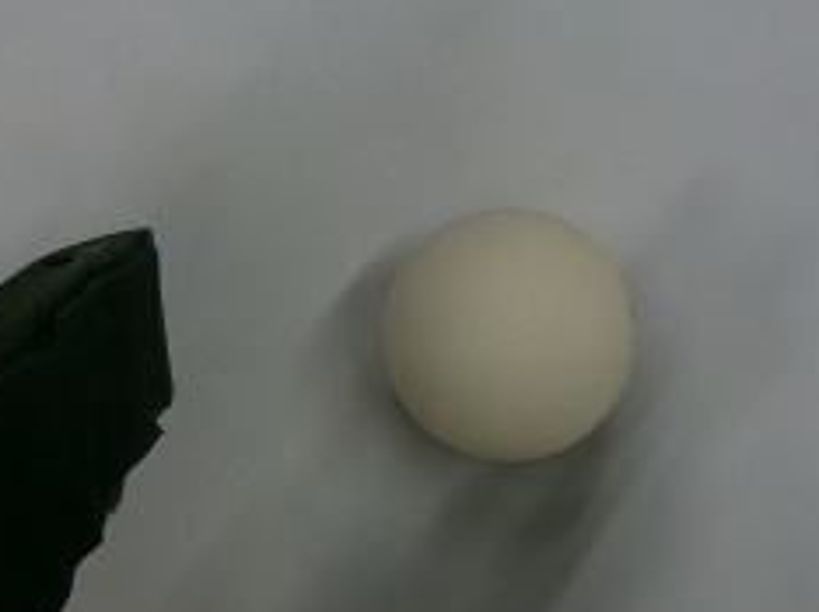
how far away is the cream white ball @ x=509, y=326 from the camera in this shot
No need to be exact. 4 inches
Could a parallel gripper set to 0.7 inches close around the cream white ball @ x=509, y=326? no
